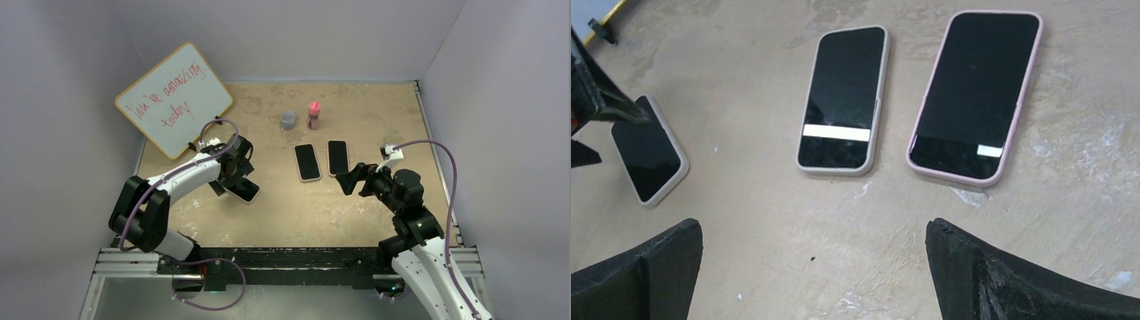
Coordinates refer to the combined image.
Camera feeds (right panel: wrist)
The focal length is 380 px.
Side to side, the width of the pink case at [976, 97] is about 7.6 cm.
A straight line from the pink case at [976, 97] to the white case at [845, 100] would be 11.5 cm long.
